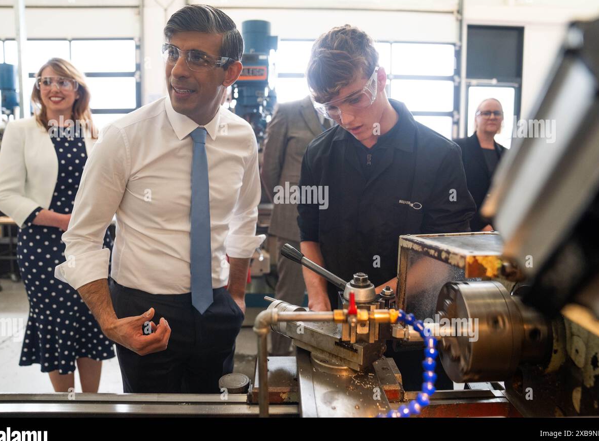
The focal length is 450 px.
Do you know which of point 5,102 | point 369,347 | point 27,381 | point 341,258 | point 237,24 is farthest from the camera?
point 237,24

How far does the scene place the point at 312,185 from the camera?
1395 millimetres

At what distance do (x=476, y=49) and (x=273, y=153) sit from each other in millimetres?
3730

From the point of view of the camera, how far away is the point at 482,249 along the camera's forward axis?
2.33 feet

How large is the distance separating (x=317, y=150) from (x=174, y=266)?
0.54 meters

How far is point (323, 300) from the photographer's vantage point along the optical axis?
1298 millimetres

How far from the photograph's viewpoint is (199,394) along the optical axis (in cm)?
95

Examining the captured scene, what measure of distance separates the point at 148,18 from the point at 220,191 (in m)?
4.60

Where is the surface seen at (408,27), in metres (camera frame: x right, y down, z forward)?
(1.22, -2.17, 5.11)

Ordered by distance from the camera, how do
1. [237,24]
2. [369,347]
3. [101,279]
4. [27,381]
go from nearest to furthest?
[369,347], [101,279], [27,381], [237,24]

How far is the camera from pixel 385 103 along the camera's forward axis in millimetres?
1276

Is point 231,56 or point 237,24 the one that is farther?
point 237,24

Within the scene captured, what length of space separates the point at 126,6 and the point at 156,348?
5041 millimetres

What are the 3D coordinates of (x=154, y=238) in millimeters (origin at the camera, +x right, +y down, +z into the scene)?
(-373, 46, 1170)

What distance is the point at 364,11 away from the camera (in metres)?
5.08

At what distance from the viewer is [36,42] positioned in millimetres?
5166

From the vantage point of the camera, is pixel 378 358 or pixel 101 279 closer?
pixel 378 358

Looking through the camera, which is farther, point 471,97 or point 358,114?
point 471,97

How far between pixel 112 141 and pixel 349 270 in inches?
28.5

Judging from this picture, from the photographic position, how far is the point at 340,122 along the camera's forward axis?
4.03ft

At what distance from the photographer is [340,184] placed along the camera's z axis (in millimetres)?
1328

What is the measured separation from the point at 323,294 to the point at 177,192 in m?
0.50

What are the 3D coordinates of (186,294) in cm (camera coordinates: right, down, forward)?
(-30, 19, 121)
